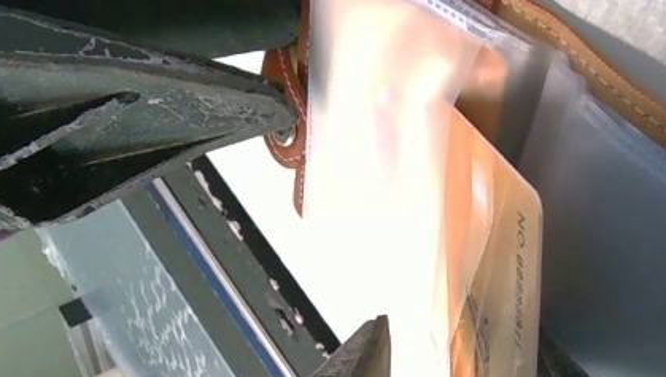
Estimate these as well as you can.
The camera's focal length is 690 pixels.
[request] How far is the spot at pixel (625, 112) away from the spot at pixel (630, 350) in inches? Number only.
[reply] 1.9
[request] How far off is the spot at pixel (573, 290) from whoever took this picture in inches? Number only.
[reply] 5.2
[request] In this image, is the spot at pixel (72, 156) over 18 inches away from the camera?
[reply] No.
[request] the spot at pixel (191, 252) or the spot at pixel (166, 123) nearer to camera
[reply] spot at pixel (166, 123)
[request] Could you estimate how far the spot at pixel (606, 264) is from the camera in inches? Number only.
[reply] 4.9
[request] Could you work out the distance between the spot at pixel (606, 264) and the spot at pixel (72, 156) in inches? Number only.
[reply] 5.5
